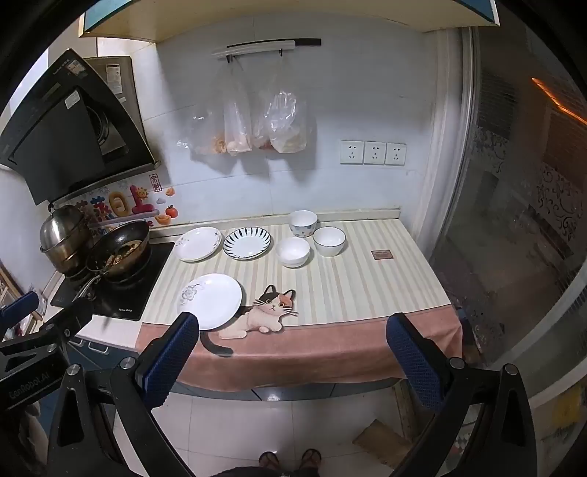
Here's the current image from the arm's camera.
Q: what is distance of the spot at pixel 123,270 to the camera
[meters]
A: About 0.63 m.
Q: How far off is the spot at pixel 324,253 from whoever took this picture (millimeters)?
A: About 777 mm.
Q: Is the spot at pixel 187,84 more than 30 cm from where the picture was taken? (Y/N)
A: Y.
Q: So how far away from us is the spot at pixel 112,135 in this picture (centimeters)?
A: About 54 cm.
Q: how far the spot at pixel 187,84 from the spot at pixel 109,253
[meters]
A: About 0.73 m.
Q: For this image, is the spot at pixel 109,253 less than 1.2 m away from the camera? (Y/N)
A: Y.
